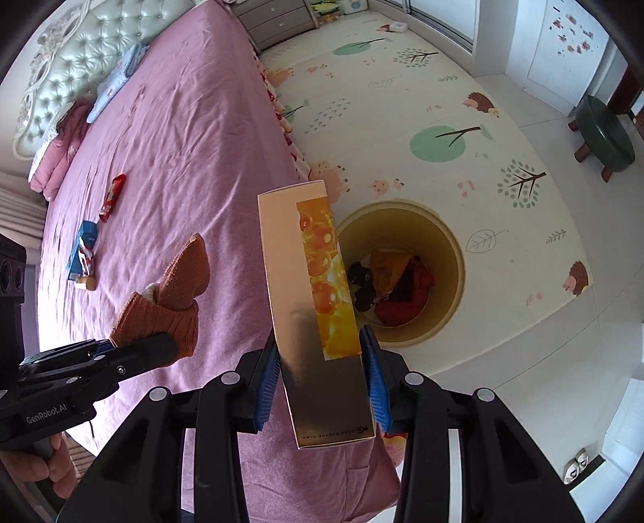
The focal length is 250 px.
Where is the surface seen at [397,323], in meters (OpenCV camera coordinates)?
(0.214, 0.147, 0.647)

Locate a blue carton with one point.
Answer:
(87, 232)

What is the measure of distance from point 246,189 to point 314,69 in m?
1.082

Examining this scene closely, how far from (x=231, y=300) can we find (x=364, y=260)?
0.507m

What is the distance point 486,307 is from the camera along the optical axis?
23.81 inches

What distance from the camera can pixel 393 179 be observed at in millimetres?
739

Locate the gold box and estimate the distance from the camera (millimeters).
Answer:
(317, 314), 101 millimeters

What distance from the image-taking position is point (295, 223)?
4.44 inches

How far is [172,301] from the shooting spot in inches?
4.62

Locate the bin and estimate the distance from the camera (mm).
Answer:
(450,257), 447 mm

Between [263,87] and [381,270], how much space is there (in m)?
0.676

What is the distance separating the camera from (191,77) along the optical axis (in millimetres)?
375

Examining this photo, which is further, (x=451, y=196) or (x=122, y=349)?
(x=451, y=196)

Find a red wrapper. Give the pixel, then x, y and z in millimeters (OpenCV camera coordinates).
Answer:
(112, 197), at (-436, -153, 366)

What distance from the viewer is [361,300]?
0.694m

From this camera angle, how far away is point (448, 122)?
0.700 metres

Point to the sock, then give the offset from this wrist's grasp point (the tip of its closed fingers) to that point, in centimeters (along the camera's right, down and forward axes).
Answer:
[169, 302], offset (-8.4, -1.9, -1.2)

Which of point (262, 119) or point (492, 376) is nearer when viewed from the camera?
point (262, 119)

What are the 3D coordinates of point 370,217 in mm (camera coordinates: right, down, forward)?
(104, -110, 503)

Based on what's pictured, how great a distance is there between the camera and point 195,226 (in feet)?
0.928

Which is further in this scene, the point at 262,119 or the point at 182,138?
the point at 262,119

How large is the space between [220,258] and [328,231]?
192mm
